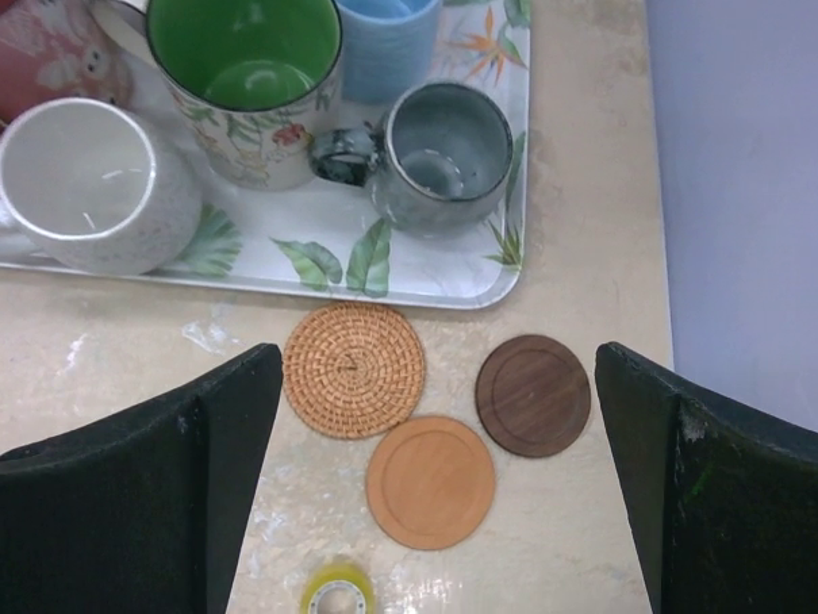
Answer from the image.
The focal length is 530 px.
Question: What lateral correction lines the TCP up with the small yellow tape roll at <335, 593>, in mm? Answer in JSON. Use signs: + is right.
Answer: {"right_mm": -68}

